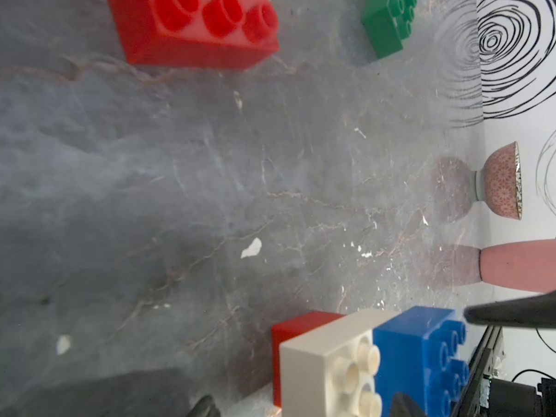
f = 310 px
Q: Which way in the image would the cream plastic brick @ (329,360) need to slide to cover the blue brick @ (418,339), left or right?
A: Right
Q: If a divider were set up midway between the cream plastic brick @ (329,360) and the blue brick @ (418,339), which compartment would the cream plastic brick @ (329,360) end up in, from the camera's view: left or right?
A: Left
